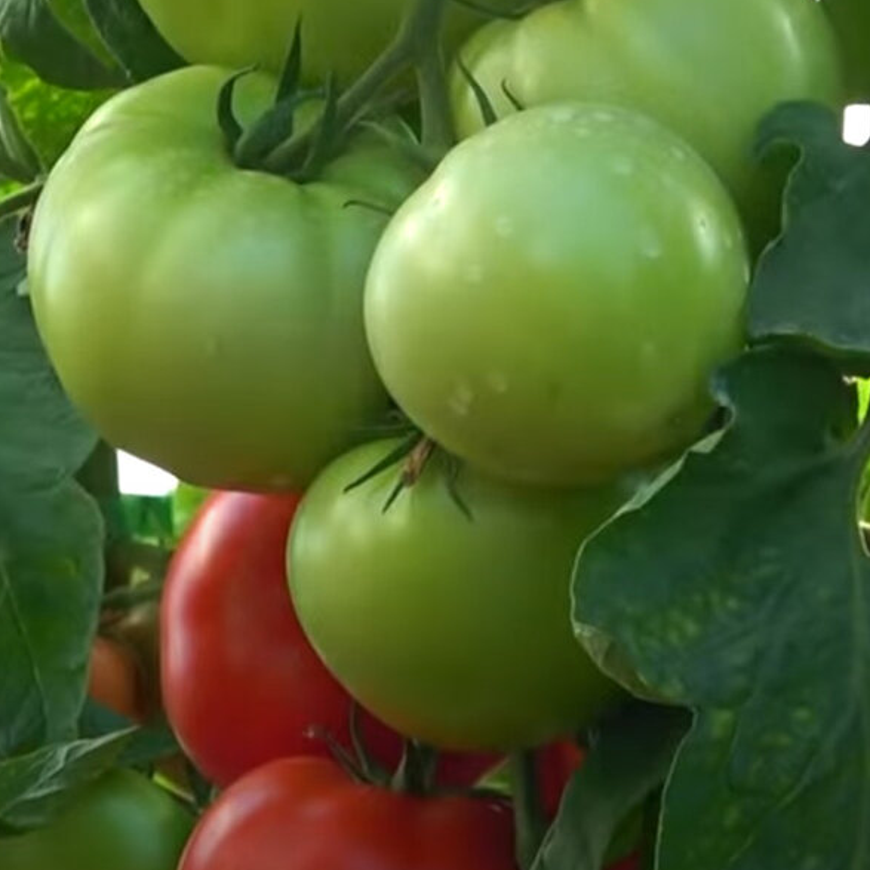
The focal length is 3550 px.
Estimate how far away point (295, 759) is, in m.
0.80
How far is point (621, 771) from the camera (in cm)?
68.1
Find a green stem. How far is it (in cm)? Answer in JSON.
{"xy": [424, 0], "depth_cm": 68.8}
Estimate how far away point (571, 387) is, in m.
0.62
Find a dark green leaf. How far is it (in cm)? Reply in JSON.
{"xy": [836, 692], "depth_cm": 62.4}
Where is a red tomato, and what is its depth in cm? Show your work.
Position in the image: (257, 652)
Opposite edges: (186, 534), (320, 755)
Apparent span = sqrt((320 - 186)**2 + (755 - 534)**2) = 258 px
True span ~ 5.9 cm
Depth = focal length * true span / apparent span = 3550 * 5.9 / 258 = 81.2 cm
